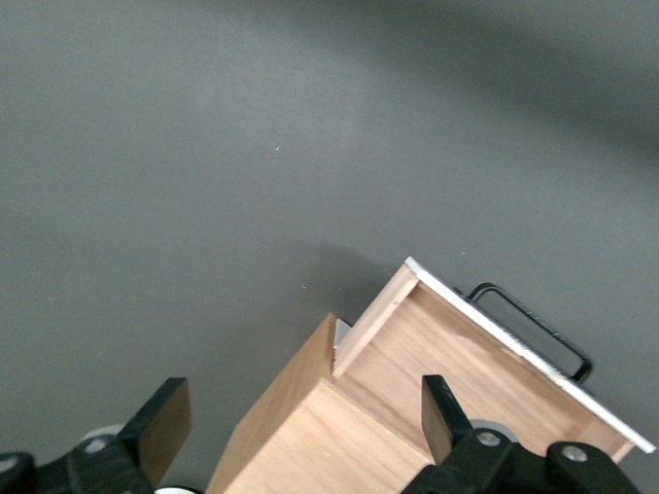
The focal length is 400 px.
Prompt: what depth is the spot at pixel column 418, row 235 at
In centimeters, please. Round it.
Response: 58 cm

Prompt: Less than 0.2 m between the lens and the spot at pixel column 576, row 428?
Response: no

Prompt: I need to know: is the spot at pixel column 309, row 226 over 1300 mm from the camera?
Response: no

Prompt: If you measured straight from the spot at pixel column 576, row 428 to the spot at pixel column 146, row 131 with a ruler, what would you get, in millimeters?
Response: 688 mm

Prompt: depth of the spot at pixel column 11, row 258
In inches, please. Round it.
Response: 24 in

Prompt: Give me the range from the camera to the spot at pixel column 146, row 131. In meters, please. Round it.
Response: 0.57 m

